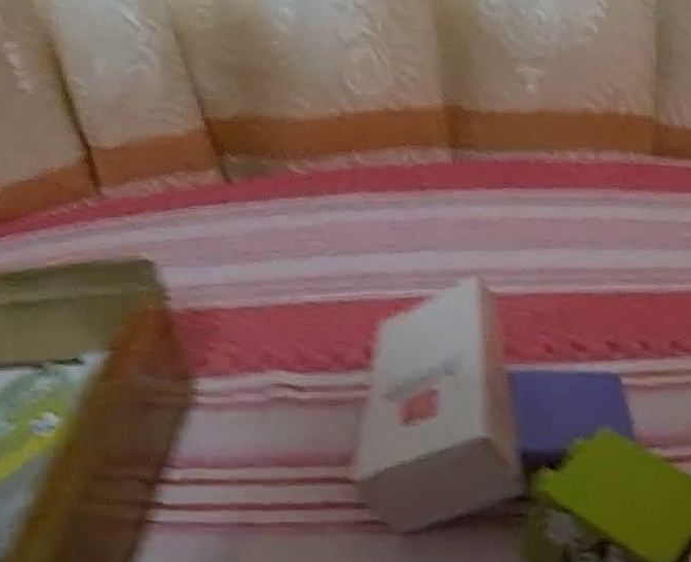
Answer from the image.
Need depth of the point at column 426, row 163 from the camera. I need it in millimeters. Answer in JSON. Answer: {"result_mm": 424}
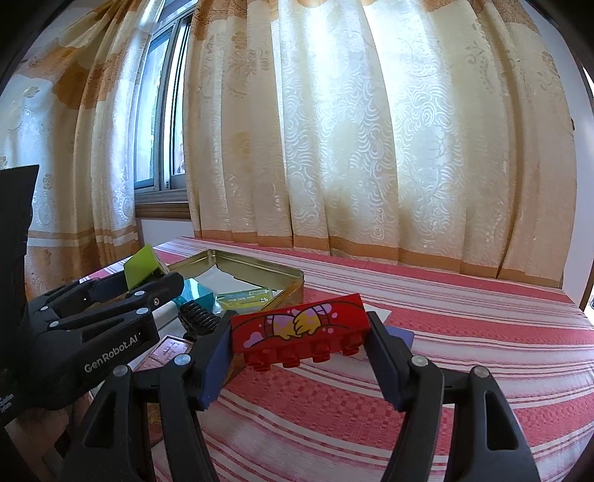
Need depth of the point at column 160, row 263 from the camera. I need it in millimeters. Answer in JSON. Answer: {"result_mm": 152}
